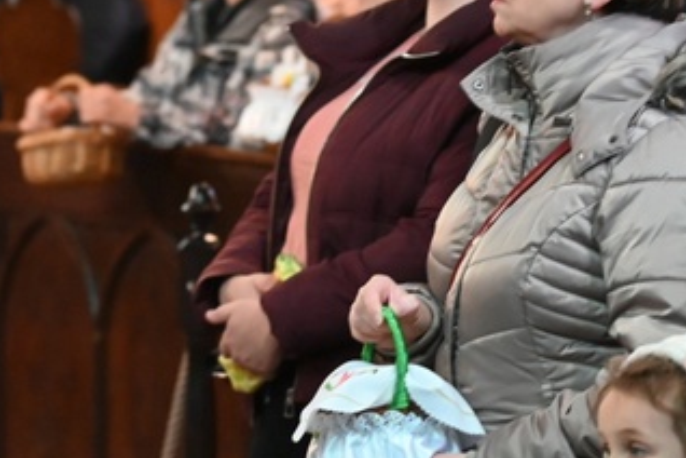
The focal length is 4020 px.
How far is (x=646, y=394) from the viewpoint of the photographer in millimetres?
4503

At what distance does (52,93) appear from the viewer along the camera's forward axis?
26.1 feet

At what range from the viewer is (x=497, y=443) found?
4.95m

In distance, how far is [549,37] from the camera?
508cm

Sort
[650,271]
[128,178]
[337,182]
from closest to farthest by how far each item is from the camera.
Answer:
1. [650,271]
2. [337,182]
3. [128,178]

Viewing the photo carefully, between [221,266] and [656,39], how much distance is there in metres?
1.41

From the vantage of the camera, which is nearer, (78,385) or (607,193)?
(607,193)

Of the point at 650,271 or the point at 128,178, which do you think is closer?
the point at 650,271

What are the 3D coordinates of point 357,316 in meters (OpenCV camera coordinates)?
(0.02, 0.11, 5.25)

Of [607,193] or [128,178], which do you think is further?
[128,178]

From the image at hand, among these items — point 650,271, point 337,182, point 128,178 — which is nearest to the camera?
point 650,271

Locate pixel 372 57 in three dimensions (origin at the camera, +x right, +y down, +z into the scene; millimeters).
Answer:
(43, -255, 5971)

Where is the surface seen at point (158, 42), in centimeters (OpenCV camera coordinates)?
(-61, -62, 1328)

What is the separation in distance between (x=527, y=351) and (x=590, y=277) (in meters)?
0.17

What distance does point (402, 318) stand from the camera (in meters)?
5.20

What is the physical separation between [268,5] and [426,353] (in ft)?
9.62

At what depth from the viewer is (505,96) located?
5.17 meters

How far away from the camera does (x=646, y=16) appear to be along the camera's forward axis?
16.7 feet

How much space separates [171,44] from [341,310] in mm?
2703

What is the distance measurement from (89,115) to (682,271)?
3154mm

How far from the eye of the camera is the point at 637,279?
15.6 feet

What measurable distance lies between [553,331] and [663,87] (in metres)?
0.34

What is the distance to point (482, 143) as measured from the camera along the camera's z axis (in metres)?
5.39
